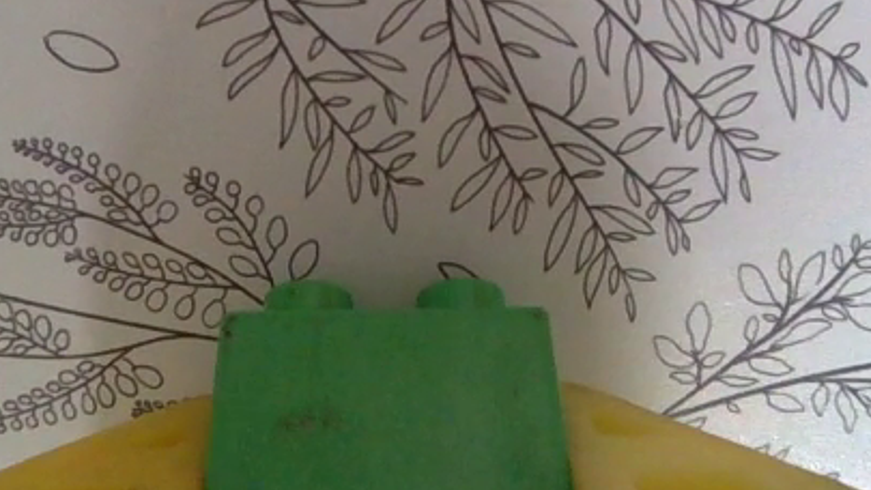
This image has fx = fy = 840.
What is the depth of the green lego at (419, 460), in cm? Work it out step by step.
True size ≈ 3.2 cm
Edges: (207, 460), (570, 460)
Size in pixels = 570 − 207 = 363 px
Depth = focal length × true size ÷ size in pixels = 840 × 3.2 ÷ 363 = 7.4 cm
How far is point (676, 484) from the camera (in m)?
0.070
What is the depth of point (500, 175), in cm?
9.0
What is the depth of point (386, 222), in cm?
9.1
